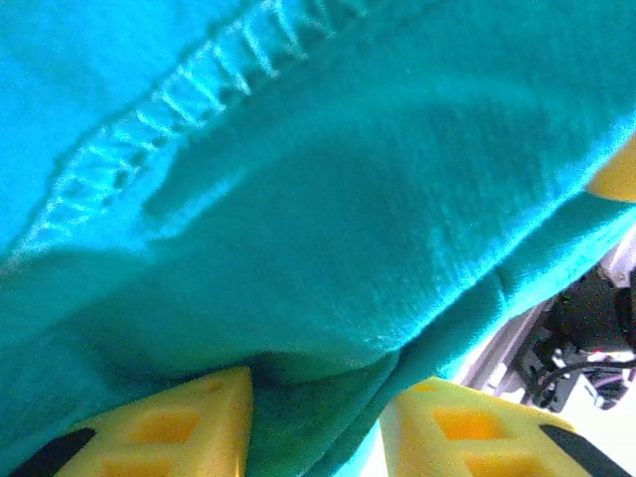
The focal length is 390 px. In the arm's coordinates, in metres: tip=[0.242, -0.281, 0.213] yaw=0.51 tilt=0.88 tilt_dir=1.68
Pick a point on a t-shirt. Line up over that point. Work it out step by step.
T-shirt: pixel (328, 229)
Spot straight below the gripper: (315, 387)
Error right in the picture: about -0.018 m (measured parallel to the ground, though from here the point appears right of the landing spot)
Error up in the picture: about 0.023 m
Picture right, in the arm's axes = (cos(yaw), sin(yaw)) = (cos(0.51), sin(0.51)) = (0.873, 0.488)
Picture up, in the arm's axes = (-sin(yaw), cos(yaw)) = (-0.488, 0.873)
Move = error right * picture right + error up * picture up = -0.018 * (0.873, 0.488) + 0.023 * (-0.488, 0.873) = (-0.027, 0.011) m
Target = tip + move = (0.242, -0.281) + (-0.027, 0.011) = (0.215, -0.270) m
Distance to move = sqrt((-0.027)^2 + 0.011^2) = 0.029 m
Lined up before the move (within 0.02 m)? 0.029 >= 0.02, so no
